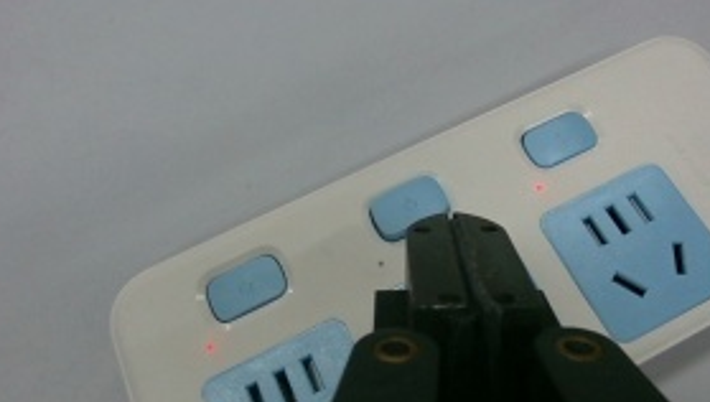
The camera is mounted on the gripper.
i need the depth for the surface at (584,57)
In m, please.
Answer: approx. 0.181 m
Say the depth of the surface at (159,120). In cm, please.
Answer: approx. 19.0 cm
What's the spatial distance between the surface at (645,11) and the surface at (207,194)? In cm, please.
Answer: approx. 16.0 cm
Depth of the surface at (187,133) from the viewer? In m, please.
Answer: approx. 0.187 m
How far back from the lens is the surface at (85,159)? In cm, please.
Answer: approx. 18.8 cm
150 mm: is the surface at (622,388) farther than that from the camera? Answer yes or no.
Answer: no
